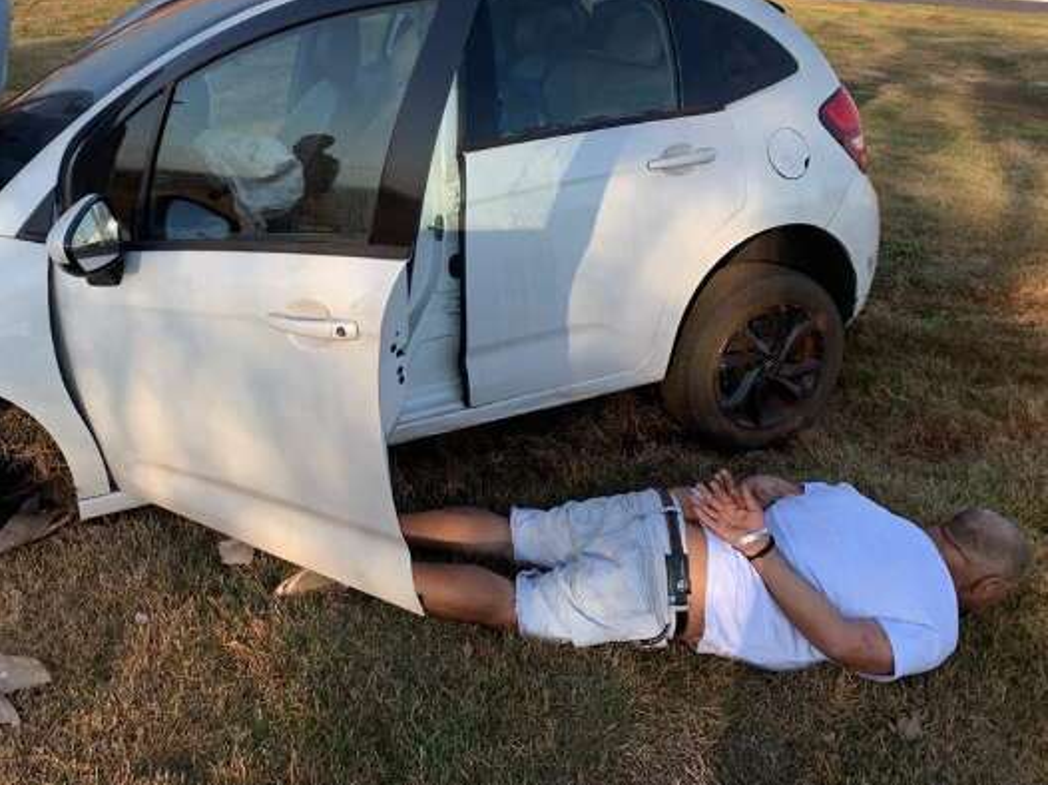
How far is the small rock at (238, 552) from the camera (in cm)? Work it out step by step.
Edge pixels: (218, 552), (255, 552)
Actual size ≈ 10.9 cm
Size in the image = 255 - 218 = 37 px
Focal length ≈ 1100 px
Depth = focal length · actual size / size in the image = 1100 · 10.9 / 37 = 324.1 cm
